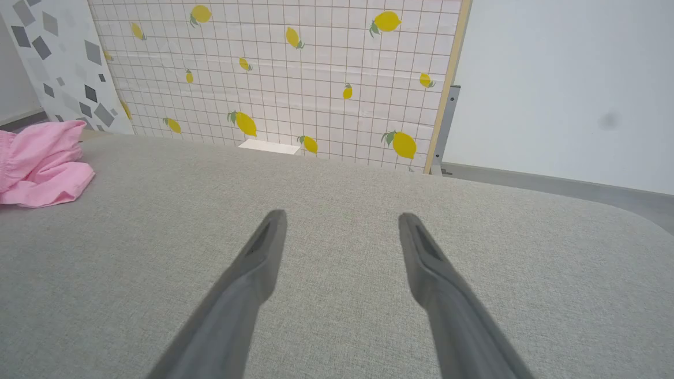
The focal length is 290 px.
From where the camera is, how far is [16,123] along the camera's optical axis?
4.924ft

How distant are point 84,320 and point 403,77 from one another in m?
0.878

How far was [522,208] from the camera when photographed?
1.326ft

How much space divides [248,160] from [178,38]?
77.6 cm

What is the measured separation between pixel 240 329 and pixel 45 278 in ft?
1.124

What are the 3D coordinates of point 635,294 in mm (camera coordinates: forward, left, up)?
(281, -306, -108)

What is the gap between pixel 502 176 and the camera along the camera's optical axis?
113.5cm

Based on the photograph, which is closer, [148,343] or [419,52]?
[148,343]

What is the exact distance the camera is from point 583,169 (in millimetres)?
1047

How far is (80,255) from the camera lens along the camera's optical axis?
296 millimetres

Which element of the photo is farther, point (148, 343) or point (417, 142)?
point (417, 142)

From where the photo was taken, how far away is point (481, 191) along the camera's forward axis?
436 millimetres

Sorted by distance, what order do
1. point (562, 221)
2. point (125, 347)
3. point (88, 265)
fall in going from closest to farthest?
point (125, 347)
point (88, 265)
point (562, 221)

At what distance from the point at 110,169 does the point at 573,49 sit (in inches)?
48.99

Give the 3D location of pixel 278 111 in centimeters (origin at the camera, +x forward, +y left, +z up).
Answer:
(102.3, 20.7, 28.1)

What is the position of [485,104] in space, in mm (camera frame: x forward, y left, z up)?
(1017, -530, 303)

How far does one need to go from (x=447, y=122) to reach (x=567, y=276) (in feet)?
2.758

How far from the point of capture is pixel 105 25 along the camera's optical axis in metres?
1.007

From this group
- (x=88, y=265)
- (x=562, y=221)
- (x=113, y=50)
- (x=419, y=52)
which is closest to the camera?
(x=88, y=265)

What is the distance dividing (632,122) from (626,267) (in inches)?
37.58

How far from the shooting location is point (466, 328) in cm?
6.5

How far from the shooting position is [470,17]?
0.897m
